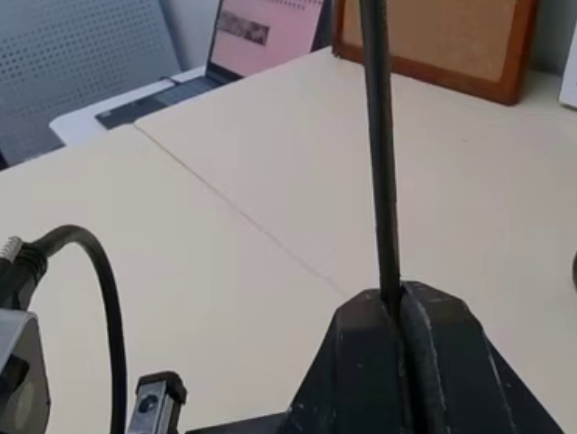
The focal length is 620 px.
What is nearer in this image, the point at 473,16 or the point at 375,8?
the point at 375,8

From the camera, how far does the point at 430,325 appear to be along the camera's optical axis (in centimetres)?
7.6

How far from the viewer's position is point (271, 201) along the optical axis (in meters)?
0.539

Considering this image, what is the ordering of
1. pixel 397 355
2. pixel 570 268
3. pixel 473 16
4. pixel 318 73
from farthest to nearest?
pixel 318 73 > pixel 473 16 > pixel 570 268 > pixel 397 355

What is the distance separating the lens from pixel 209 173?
0.600 meters

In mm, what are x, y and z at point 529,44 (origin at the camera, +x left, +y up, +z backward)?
(-243, 174, -609)

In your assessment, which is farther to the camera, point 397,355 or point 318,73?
point 318,73

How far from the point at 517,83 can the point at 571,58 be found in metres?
0.056

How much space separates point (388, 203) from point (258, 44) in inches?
42.04

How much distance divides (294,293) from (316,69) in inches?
17.36

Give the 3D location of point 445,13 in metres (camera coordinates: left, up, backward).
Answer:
(-0.169, 0.218, -0.658)

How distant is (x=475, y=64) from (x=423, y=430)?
63.6 centimetres

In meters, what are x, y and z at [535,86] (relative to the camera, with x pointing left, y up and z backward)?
(-0.267, 0.141, -0.652)

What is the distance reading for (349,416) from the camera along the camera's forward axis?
0.063m

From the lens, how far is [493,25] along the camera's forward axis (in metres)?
0.619

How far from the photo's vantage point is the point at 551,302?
382 mm

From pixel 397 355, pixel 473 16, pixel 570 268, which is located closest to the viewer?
pixel 397 355

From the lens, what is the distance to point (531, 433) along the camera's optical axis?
0.062 meters

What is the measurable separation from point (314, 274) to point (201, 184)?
0.614 feet

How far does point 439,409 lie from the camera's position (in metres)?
0.064

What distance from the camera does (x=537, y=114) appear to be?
1.965ft

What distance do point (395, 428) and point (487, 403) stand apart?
0.035 ft
